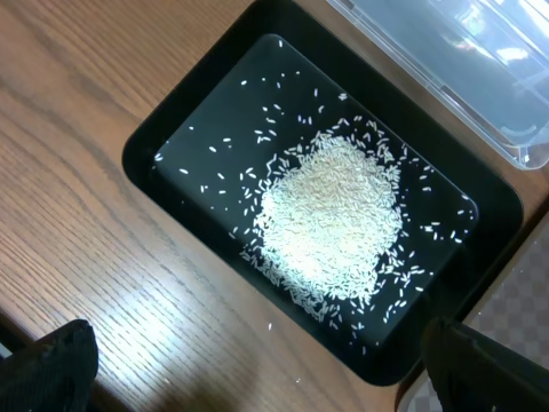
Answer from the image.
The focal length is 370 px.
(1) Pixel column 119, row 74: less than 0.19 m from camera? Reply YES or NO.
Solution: NO.
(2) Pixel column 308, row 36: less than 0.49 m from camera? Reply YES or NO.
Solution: YES.
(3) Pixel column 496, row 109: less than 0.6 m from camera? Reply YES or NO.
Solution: YES.
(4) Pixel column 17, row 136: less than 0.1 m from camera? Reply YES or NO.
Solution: NO.
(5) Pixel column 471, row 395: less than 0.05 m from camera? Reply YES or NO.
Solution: NO.
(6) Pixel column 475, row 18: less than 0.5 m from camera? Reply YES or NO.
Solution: YES.
